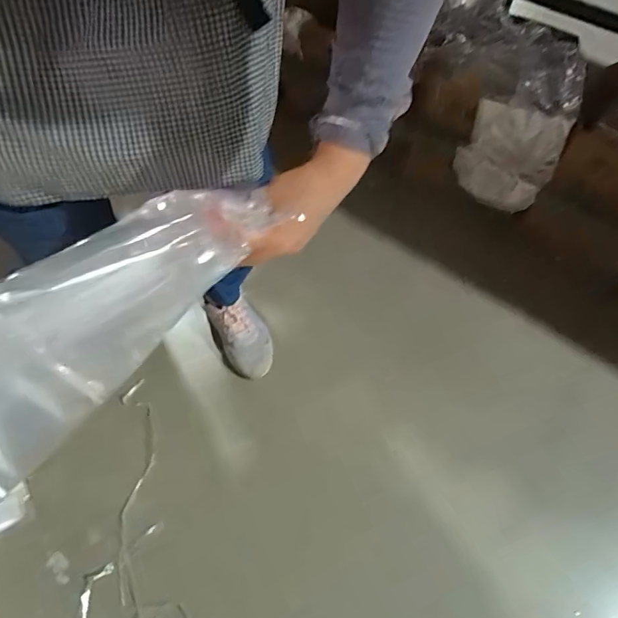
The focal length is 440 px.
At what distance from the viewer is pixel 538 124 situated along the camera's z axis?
0.963 metres

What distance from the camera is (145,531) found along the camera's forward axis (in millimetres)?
773

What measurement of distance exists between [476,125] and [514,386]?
635mm

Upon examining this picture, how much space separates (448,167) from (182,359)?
0.769 m

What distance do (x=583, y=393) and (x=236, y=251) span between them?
828mm

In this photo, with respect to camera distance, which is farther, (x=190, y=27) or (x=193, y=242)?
(x=190, y=27)

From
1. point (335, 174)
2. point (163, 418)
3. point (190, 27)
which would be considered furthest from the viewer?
point (163, 418)

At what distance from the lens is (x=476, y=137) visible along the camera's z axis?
1029 millimetres

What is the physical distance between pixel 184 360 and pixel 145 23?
2.080ft

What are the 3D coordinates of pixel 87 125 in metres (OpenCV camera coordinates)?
(-0.267, -0.222, 0.534)

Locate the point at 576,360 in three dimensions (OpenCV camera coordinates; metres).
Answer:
(0.582, 0.112, 0.936)

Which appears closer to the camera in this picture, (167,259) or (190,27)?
(167,259)

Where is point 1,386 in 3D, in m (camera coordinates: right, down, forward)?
(-0.270, 0.068, 0.402)

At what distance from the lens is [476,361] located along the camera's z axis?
3.690ft

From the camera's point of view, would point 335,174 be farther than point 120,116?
No

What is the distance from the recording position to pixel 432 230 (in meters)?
1.098

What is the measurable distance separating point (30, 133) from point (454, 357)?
40.27 inches

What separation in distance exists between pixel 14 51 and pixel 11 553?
28.92 inches

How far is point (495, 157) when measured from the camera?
1.023 m

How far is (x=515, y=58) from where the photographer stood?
105.6 centimetres

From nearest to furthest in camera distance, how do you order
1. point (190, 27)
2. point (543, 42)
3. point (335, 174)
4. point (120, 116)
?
point (335, 174) < point (190, 27) < point (120, 116) < point (543, 42)

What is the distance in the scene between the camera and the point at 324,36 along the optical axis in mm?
1155

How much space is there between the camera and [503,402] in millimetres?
1052
